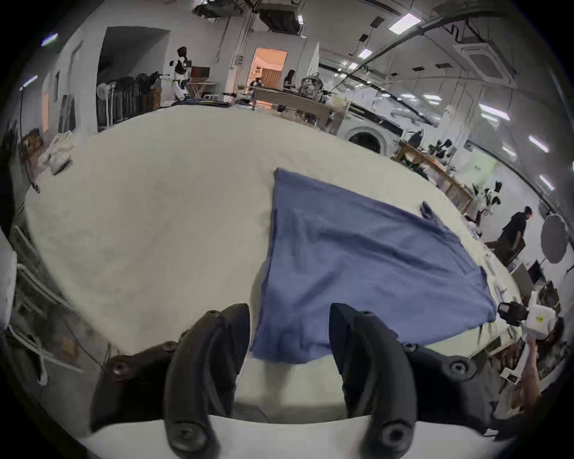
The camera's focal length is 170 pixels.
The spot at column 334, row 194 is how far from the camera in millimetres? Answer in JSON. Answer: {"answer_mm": 314}
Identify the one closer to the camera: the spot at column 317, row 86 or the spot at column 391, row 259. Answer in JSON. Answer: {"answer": "spot at column 391, row 259"}
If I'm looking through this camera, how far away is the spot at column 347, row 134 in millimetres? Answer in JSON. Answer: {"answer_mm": 1343}
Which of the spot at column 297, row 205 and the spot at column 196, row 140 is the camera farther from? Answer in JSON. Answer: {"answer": "spot at column 196, row 140"}
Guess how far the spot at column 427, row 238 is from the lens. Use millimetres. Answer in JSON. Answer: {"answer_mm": 327}
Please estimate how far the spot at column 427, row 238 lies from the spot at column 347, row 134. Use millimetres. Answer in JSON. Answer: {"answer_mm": 1371}
